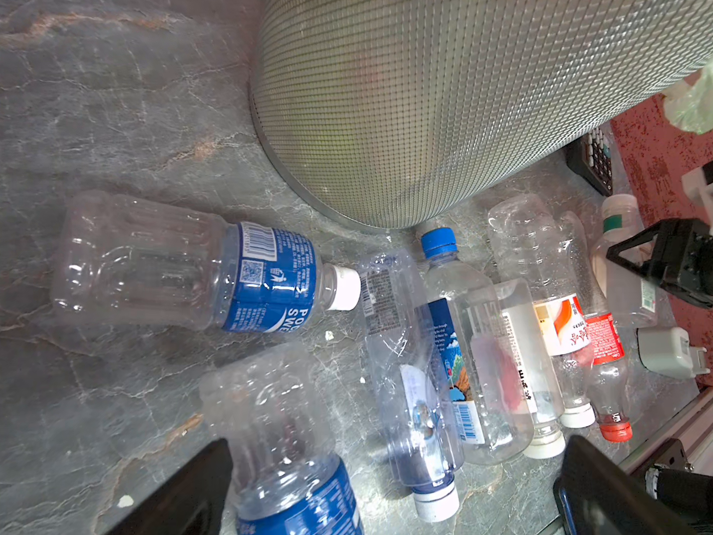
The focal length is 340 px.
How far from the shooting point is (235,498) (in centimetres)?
19.9

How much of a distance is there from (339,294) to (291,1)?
167 mm

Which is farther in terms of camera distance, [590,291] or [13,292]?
[590,291]

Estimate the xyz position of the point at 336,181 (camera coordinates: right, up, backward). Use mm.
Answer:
(-14, 61, -260)

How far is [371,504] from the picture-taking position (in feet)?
0.82

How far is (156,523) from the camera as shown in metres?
0.07

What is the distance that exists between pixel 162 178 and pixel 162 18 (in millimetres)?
126

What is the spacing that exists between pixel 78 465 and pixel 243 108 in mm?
244

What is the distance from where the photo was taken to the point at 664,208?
58.5 cm

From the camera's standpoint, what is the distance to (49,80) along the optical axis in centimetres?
23.7

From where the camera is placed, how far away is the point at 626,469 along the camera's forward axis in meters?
0.38

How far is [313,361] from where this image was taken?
260 mm

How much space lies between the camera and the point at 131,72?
0.26m

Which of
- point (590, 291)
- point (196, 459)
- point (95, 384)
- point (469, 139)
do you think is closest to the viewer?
point (196, 459)

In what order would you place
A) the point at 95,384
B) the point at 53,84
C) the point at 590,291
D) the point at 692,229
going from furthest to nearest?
the point at 590,291, the point at 692,229, the point at 53,84, the point at 95,384

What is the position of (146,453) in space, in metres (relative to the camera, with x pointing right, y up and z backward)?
(-0.118, -0.099, -0.209)

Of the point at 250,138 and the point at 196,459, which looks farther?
the point at 250,138

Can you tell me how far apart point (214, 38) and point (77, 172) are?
147 millimetres

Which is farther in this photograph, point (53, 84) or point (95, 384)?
point (53, 84)

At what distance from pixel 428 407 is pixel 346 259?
12.9cm

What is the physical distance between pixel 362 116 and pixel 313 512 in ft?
0.68

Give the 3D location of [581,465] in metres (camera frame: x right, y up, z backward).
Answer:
(0.058, -0.048, -0.080)

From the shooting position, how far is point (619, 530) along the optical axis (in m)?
0.07
